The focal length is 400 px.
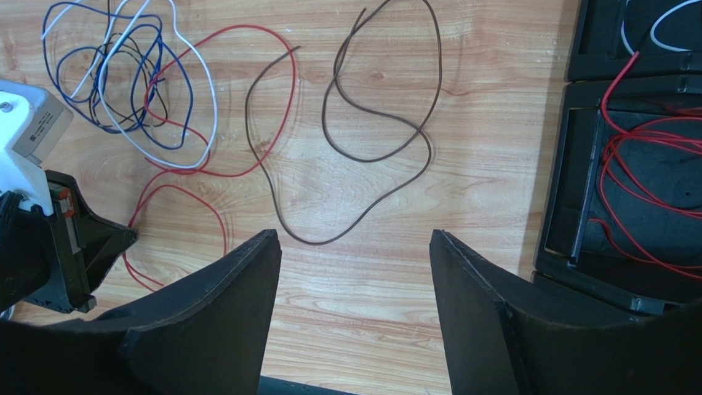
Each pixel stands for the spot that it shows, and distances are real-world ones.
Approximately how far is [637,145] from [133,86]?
1.318 feet

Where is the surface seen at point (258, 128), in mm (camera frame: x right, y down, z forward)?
(-77, -57, 329)

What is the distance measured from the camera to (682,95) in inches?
7.43

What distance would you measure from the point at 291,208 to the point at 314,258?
0.148 feet

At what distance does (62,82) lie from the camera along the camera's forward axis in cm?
37.4

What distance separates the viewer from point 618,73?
212 millimetres

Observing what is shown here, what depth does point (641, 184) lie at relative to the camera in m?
0.261

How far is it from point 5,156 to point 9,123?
0.060 ft

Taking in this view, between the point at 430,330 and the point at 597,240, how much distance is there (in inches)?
5.42

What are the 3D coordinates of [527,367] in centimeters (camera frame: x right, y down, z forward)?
(2.8, 2.7, 6.3)

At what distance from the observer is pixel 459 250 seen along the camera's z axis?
0.113m

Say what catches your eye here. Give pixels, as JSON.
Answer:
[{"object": "separate brown cable", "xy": [438, 47]}]

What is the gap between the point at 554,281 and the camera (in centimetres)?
24.7

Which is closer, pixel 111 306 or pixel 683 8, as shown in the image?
pixel 683 8

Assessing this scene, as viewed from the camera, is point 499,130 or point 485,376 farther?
point 499,130

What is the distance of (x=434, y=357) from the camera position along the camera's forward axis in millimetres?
313

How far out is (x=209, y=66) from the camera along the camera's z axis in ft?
1.095

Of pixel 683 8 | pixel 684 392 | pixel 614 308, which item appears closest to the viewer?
pixel 684 392
